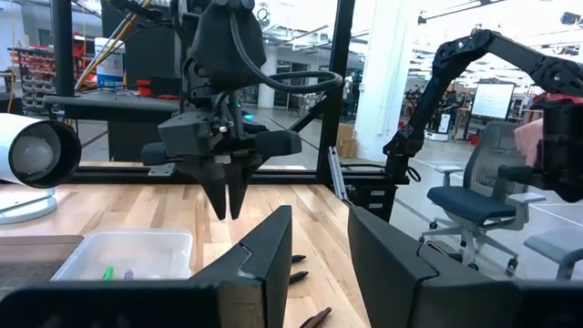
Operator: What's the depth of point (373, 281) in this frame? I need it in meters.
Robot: 0.081
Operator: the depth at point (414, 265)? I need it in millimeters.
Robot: 64
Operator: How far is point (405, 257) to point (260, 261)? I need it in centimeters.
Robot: 3.3
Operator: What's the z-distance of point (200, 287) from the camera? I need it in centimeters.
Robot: 3.5
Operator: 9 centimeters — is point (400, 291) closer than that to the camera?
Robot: yes
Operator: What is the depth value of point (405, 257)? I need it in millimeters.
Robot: 67
